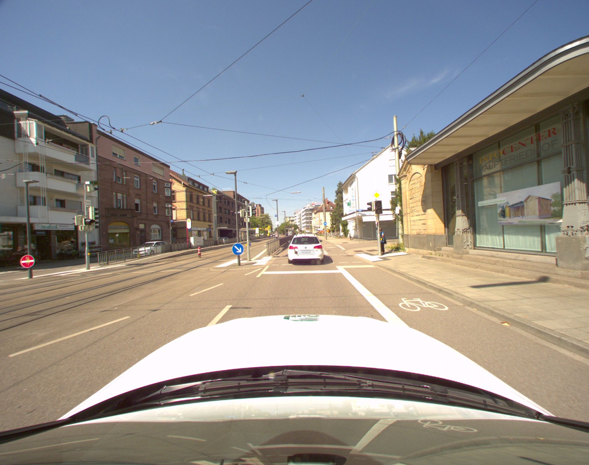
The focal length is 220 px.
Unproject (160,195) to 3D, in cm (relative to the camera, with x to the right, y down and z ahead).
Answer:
(-2291, -589, 3659)

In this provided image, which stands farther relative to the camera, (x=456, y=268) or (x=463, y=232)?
(x=463, y=232)

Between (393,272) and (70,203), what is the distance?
99.7 feet

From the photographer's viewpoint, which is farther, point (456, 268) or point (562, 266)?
point (456, 268)

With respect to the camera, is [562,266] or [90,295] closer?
[562,266]

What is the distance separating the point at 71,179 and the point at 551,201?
31.7m

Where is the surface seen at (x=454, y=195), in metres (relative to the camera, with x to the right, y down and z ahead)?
(6.24, -1.41, 8.81)

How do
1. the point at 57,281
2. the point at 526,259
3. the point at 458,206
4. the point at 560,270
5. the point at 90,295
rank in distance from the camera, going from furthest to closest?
the point at 57,281 → the point at 458,206 → the point at 90,295 → the point at 526,259 → the point at 560,270

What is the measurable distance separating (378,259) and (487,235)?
423cm

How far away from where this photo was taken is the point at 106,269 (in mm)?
12931

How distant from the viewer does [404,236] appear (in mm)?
12702

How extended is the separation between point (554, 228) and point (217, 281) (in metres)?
9.40

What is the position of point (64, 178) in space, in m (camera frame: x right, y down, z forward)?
(-23.37, -5.17, 22.01)

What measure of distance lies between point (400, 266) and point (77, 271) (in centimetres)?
1793

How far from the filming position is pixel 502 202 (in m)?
7.04

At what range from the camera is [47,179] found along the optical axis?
736 inches

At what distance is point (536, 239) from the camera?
557 cm

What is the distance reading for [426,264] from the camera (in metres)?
8.27

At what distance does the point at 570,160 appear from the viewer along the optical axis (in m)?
5.77

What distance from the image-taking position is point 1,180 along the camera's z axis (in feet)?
56.3

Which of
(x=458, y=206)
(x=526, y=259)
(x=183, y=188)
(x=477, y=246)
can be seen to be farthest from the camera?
(x=183, y=188)

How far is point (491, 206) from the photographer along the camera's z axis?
7462 millimetres

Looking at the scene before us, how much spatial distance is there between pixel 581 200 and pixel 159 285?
12.5m
